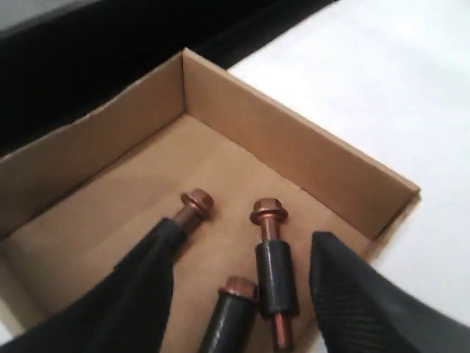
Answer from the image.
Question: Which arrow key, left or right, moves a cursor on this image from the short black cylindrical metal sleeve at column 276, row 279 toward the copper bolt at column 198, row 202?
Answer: left

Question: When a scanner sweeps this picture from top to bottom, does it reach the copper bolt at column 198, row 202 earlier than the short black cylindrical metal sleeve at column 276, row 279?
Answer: yes

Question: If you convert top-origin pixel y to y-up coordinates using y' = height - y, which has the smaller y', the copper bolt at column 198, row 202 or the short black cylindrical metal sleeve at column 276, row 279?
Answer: the short black cylindrical metal sleeve

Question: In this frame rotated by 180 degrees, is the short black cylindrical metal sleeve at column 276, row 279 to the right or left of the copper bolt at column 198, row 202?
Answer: left

